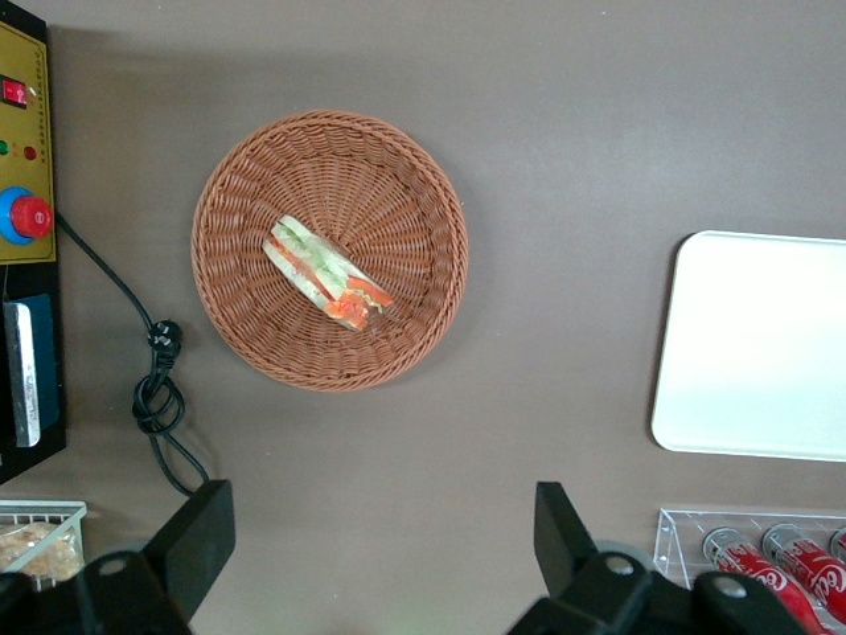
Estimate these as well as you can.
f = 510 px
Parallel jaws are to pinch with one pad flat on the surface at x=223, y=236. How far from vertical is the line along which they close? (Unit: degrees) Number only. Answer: 57
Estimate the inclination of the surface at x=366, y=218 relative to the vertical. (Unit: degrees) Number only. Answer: 87
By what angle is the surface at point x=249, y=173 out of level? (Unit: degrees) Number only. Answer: 58
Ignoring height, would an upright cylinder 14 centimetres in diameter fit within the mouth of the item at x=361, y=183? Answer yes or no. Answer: yes
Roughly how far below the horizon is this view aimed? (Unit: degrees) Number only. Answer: 81
